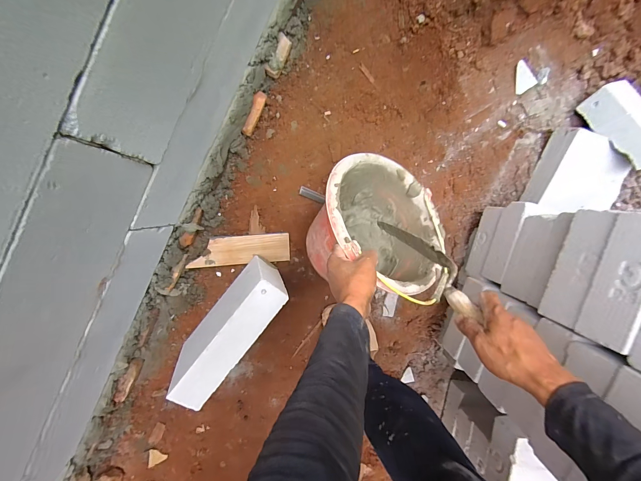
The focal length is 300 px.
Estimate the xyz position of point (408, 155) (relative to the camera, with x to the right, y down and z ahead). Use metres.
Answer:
(0.233, -0.225, 0.791)

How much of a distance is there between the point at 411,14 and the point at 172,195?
2.190ft

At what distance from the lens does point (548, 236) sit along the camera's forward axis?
0.622 metres

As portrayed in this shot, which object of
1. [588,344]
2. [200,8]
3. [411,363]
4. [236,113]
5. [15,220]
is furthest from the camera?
[411,363]

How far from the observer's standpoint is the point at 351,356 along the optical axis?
36.2cm

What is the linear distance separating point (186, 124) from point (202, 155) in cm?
13.3

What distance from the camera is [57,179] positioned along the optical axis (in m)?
0.292

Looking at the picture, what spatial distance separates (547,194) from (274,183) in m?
0.688

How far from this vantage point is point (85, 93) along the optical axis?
0.917ft

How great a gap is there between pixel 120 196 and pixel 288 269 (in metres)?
0.462

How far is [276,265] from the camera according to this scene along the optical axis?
2.666 feet

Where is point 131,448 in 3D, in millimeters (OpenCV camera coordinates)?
(-509, 559, 802)

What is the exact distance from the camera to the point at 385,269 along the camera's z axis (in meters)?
0.697

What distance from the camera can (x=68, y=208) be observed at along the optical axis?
0.322 meters

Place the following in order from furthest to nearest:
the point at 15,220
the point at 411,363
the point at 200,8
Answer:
the point at 411,363
the point at 200,8
the point at 15,220

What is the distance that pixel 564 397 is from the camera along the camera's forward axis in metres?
0.311

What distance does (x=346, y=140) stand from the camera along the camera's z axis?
0.784 m

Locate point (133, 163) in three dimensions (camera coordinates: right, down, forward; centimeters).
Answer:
(-25.6, -10.5, 40.8)

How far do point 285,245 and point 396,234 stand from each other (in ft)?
1.089

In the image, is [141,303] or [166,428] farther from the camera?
[166,428]

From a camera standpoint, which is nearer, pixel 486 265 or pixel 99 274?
pixel 99 274

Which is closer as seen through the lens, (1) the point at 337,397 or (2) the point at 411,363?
(1) the point at 337,397

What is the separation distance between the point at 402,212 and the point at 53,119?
0.618 m
